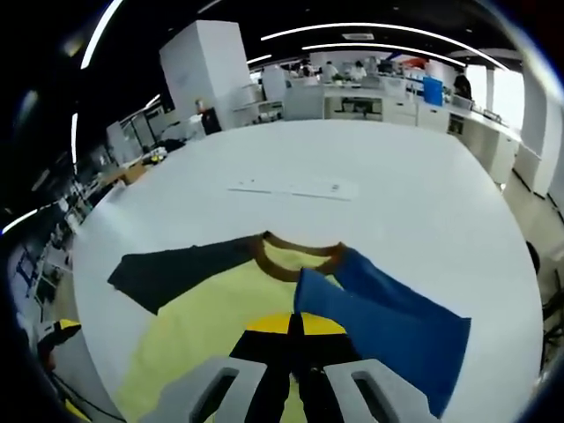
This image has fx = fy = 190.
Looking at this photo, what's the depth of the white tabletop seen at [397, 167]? Approximately 15.7 inches.
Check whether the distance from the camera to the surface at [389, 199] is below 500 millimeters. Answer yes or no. Yes.
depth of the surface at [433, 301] Estimated at 6.7 inches.
